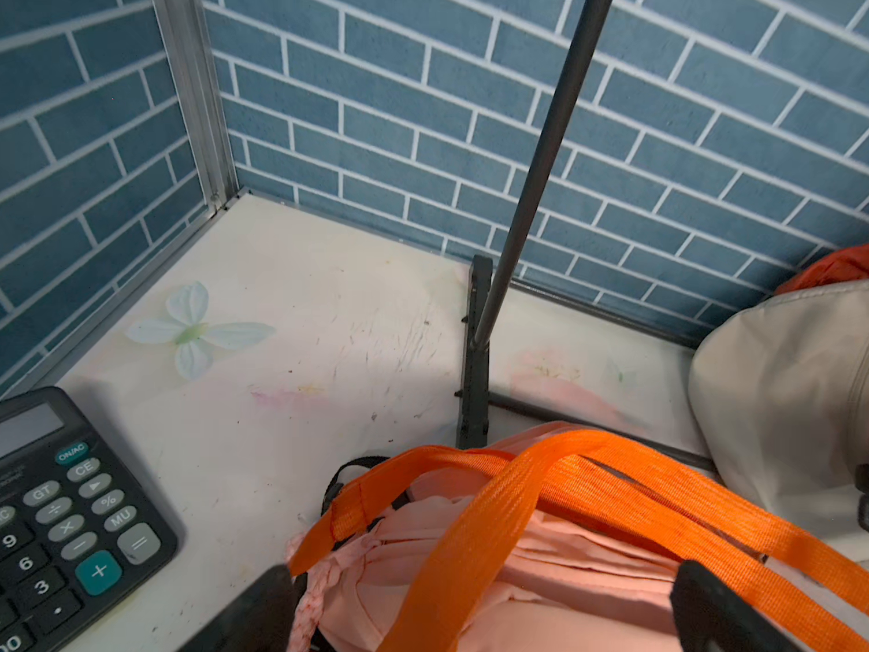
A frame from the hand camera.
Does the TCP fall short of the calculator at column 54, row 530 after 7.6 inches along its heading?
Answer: No.
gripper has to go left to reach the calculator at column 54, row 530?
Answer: Yes.
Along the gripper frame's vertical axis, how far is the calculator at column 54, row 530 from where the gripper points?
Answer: 4.6 inches down.
